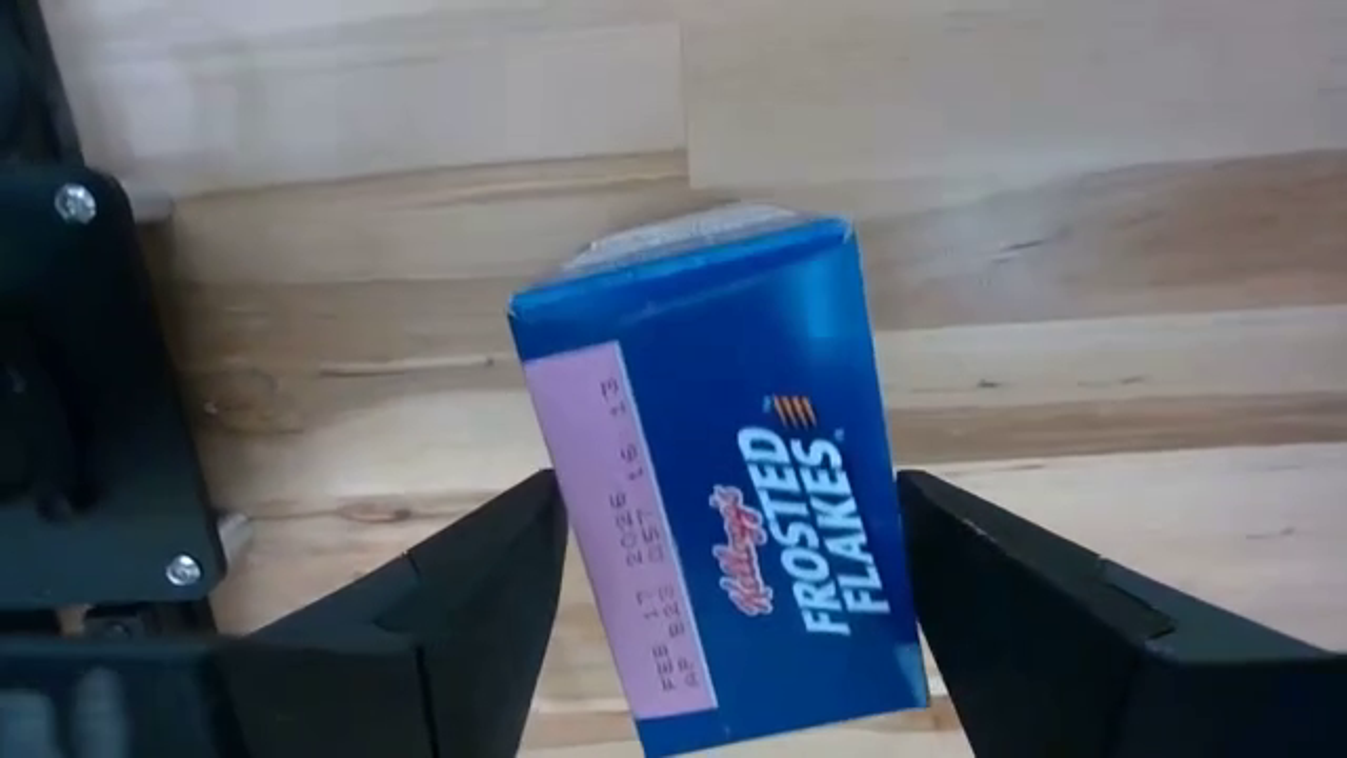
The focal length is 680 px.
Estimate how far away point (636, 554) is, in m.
0.092
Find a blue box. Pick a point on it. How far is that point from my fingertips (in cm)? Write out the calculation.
Where the fingertips would meet: at (741, 504), depth ≈ 11.0 cm
Blue box: at (695, 344), depth ≈ 8.4 cm
Ahead = object depth - fingertip depth = 8.4 - 11.0 = -2.6 cm
Right of the fingertips ≈ -0.8 cm
Down from the fingertips ≈ -2.4 cm
Straight-line distance = √(ahead² + right² + down²) = √((-2.6)² + (-0.8)² + (-2.4)²) = 3.6 cm
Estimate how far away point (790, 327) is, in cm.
8.3
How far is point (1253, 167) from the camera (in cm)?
19.3
